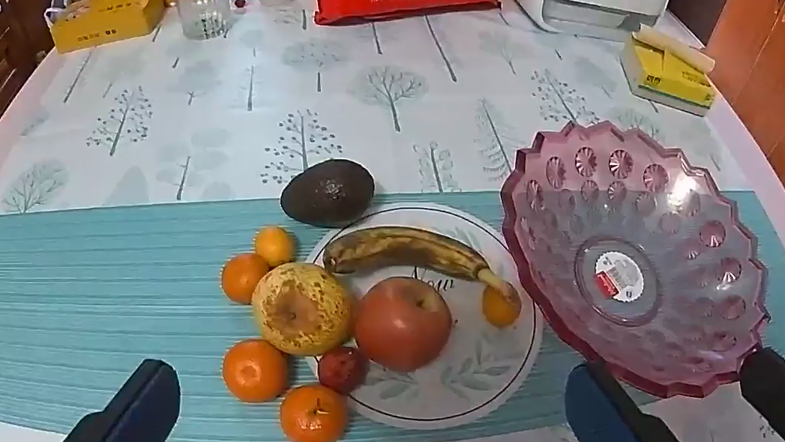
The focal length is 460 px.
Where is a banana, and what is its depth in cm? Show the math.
Pixel: (371, 248)
Edge pixels: (327, 244), (489, 265)
Span in the image = √((489 - 327)² + (265 - 244)²) = 163 px
Actual span ≈ 12.8 cm
Distance from the camera = focal length · actual span / span in the image = 460 · 12.8 / 163 = 36.1 cm
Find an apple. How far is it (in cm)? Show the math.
Pixel: (405, 323)
Edge pixels: (361, 300), (444, 346)
Span in the image = √((444 - 361)² + (346 - 300)²) = 95 px
Actual span ≈ 6.7 cm
Distance from the camera = focal length · actual span / span in the image = 460 · 6.7 / 95 = 32.4 cm
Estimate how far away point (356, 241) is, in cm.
34.2
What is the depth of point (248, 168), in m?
0.450
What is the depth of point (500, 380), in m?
0.333
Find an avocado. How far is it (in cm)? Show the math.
Pixel: (330, 194)
Edge pixels: (282, 193), (373, 193)
Span in the image = 373 - 282 = 91 px
Actual span ≈ 7.8 cm
Distance from the camera = focal length · actual span / span in the image = 460 · 7.8 / 91 = 39.4 cm
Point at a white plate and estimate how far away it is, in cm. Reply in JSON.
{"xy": [483, 363], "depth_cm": 34.1}
